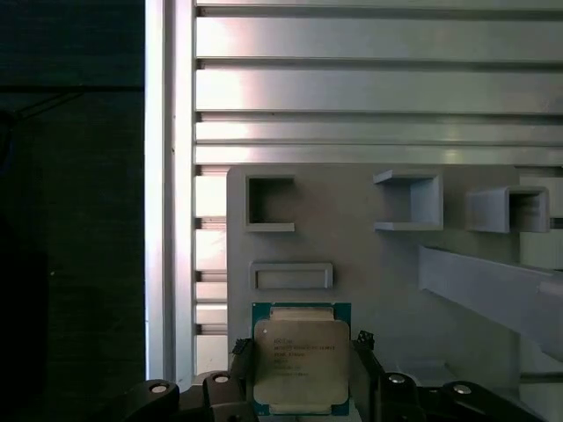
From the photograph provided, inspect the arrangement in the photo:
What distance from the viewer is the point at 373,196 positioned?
10.08 inches

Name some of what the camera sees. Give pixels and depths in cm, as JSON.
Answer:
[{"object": "cpu", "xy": [301, 360], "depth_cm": 15.4}]

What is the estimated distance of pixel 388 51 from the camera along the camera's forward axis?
0.856 feet

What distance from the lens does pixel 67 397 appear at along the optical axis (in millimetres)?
1092

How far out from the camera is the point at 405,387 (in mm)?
107

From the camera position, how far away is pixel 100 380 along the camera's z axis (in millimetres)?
1091

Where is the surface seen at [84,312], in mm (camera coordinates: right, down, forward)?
(-620, 305, 1090)

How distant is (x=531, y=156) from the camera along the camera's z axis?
26.3cm

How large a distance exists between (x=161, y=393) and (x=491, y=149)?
0.898ft

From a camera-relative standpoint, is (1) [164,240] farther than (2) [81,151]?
No

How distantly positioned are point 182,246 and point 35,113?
104.3 centimetres

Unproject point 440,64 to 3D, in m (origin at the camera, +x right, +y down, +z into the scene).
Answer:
(0.122, -0.115, 0.263)

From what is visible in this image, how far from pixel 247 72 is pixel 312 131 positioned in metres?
0.07

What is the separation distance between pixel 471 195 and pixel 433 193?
53 mm

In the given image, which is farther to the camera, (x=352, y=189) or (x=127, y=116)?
(x=127, y=116)

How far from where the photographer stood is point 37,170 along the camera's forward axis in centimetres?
109.3

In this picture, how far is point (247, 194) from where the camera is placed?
21.7 cm
